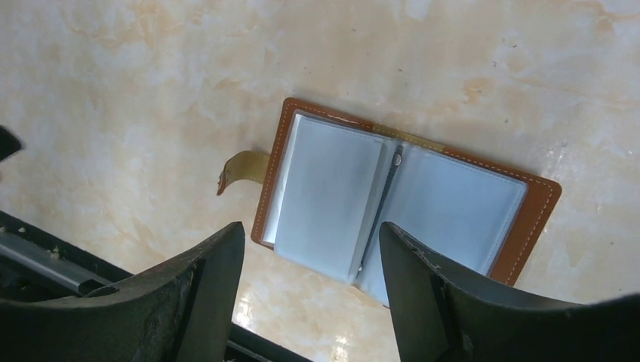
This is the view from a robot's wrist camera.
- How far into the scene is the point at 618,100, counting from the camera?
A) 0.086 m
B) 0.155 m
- B
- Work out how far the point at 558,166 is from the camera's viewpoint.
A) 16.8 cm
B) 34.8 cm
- A
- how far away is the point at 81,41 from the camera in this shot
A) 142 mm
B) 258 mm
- B
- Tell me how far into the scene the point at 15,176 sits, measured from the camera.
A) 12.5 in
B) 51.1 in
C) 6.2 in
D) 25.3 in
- A
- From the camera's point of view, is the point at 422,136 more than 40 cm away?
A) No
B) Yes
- A
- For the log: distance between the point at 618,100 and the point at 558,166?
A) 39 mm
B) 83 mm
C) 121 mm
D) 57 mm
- A
